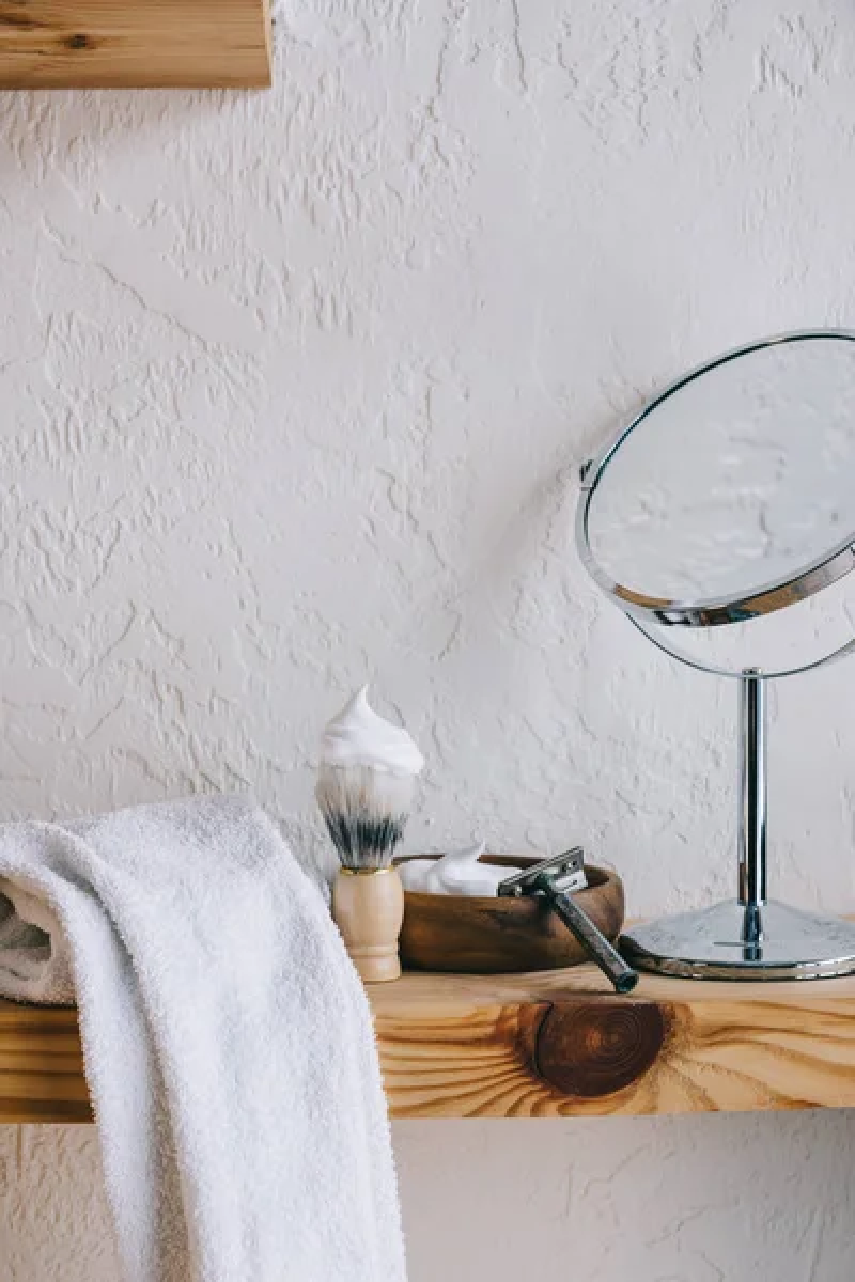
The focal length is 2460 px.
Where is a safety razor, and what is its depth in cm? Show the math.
Location: (569, 911)
Edges: (535, 864), (633, 988)
Size in pixels = sqrt((633 - 535)**2 + (988 - 864)**2) = 158 px
Actual size ~ 6.9 cm
Depth = focal length * actual size / size in pixels = 2460 * 6.9 / 158 = 107.4 cm
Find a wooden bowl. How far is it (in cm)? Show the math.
Location: (503, 926)
Edges: (400, 939), (623, 911)
Size in pixels = sqrt((623 - 400)**2 + (939 - 911)**2) = 225 px
Actual size ~ 9.8 cm
Depth = focal length * actual size / size in pixels = 2460 * 9.8 / 225 = 107.1 cm
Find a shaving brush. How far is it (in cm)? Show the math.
Location: (368, 830)
Edges: (364, 686), (372, 981)
Size in pixels = sqrt((372 - 364)**2 + (981 - 686)**2) = 295 px
Actual size ~ 12.7 cm
Depth = focal length * actual size / size in pixels = 2460 * 12.7 / 295 = 105.9 cm
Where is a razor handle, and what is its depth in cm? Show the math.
Location: (588, 936)
Edges: (539, 877), (633, 988)
Size in pixels = sqrt((633 - 539)**2 + (988 - 877)**2) = 145 px
Actual size ~ 6.2 cm
Depth = focal length * actual size / size in pixels = 2460 * 6.2 / 145 = 105.2 cm
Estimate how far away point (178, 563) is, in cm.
118.4
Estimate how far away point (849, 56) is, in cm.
120.6
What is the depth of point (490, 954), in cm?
107.4
